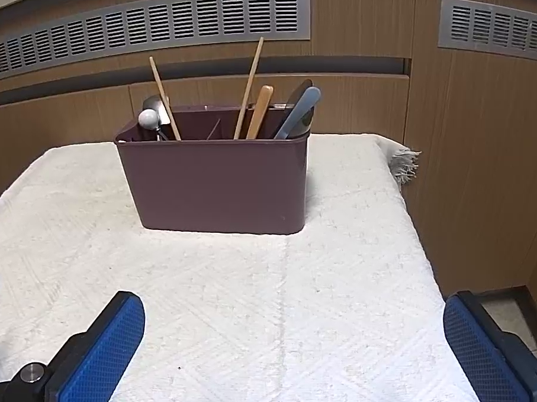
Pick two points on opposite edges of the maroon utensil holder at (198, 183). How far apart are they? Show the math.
Real size ≈ 13.1 cm
Edge pixels: (207, 232), (212, 106)
Size in the image = √((212 − 207)² + (232 − 106)²) = 126 px
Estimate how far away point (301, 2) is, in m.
0.459
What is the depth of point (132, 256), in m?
0.333
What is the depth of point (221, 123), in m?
0.376
